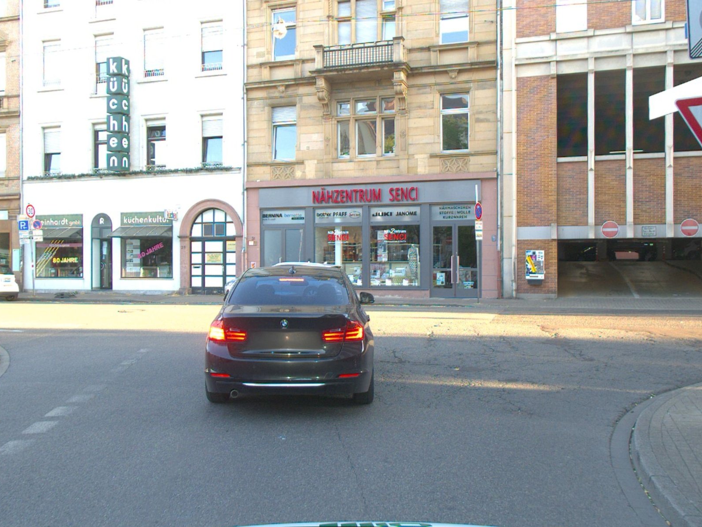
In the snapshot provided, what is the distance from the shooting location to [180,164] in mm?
31210

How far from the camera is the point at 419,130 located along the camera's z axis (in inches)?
1104

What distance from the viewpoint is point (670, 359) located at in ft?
34.9

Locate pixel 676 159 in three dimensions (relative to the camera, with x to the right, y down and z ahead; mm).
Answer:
(11611, -3552, 25475)

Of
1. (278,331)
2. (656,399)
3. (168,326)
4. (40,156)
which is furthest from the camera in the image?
(40,156)

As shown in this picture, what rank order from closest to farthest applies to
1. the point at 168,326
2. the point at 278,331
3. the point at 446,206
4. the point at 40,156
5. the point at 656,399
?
the point at 278,331 → the point at 656,399 → the point at 168,326 → the point at 446,206 → the point at 40,156

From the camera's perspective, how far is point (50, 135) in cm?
3348

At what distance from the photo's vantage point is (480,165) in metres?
27.4

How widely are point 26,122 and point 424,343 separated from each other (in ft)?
92.6

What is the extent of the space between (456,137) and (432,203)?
8258mm

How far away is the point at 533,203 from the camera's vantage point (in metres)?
26.8

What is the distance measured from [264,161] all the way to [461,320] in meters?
16.0

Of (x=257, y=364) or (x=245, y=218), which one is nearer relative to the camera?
(x=257, y=364)

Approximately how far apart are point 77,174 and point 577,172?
22.1 m

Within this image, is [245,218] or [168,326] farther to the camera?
[245,218]

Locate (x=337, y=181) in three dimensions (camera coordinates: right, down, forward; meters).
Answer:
(-0.54, -3.20, 28.88)

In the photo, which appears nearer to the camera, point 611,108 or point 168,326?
point 168,326

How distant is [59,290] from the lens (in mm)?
33079

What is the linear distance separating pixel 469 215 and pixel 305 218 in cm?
680

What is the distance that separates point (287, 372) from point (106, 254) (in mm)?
33795

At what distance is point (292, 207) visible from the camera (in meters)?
29.6

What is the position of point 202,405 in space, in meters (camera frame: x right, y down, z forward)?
(-1.54, 1.40, 7.30)

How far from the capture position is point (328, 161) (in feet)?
95.5
